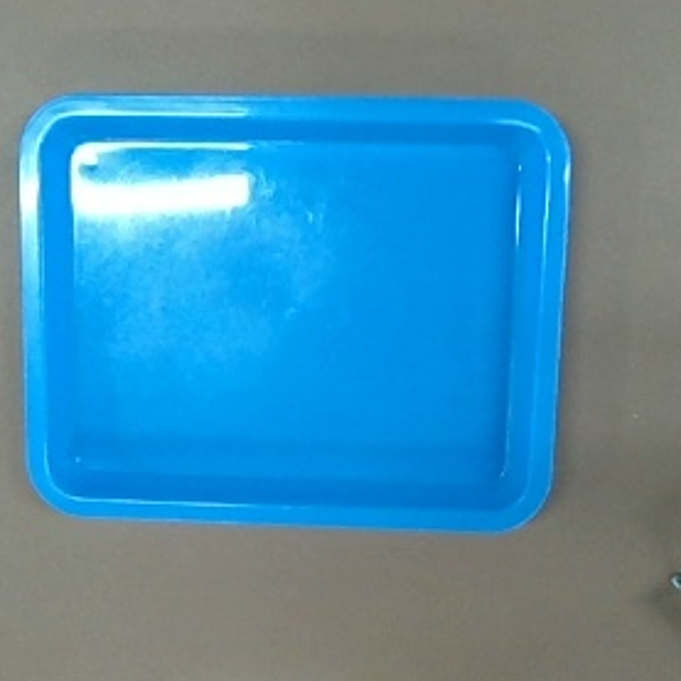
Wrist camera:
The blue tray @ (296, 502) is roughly 0.33m across.
